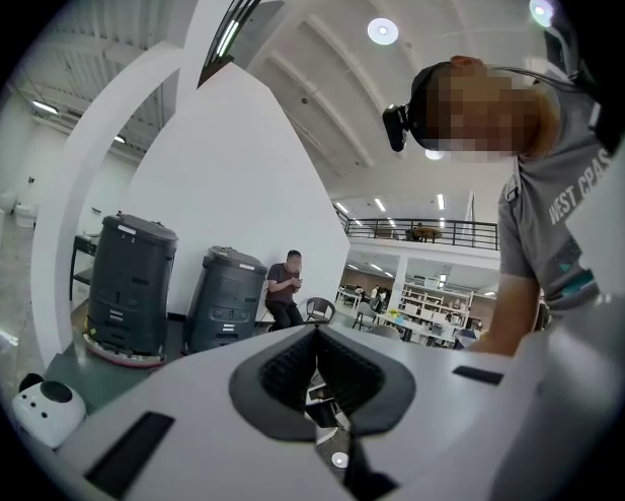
Prompt: Tell me how far into the scene the spot at pixel 185,245 sits, measured from the camera.
Response: 1.44 meters.

Prompt: Tell me how far into the scene the spot at pixel 217,242 sits, measured from the camera.
Response: 1.69 meters.

Prompt: Tell me how far into the scene the spot at pixel 299,158 sits, measured from the camera.
Response: 2.37 meters.

Prompt: Tell me how far into the scene the spot at pixel 397,156 sits, measured from the camera.
Response: 5.07 meters.

Prompt: Tell me how far into the scene the spot at pixel 445,187 sits, measured from the camera.
Response: 4.21 meters.

